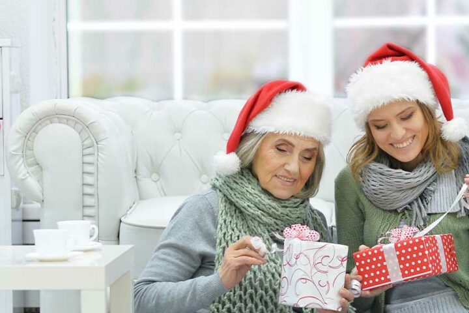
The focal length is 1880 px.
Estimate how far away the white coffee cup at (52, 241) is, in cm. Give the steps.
Edges: (34, 241), (69, 241)
True size: about 7.4 cm
Size in the image = 69 - 34 = 35 px
Distance = focal length * true size / size in the image = 1880 * 7.4 / 35 = 397.5 cm
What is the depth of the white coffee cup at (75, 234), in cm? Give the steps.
Edges: (57, 228), (97, 228)
True size: about 9.0 cm
Size in the image = 97 - 57 = 40 px
Distance = focal length * true size / size in the image = 1880 * 9.0 / 40 = 423.0 cm
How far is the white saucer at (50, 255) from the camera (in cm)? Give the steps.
Edges: (26, 254), (83, 253)
True size: about 12.2 cm
Size in the image = sqrt((83 - 26)^2 + (254 - 253)^2) = 57 px
Distance = focal length * true size / size in the image = 1880 * 12.2 / 57 = 402.4 cm
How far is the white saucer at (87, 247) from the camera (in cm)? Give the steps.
Edges: (73, 248), (102, 245)
True size: about 6.7 cm
Size in the image = sqrt((102 - 73)^2 + (248 - 245)^2) = 29 px
Distance = focal length * true size / size in the image = 1880 * 6.7 / 29 = 434.3 cm
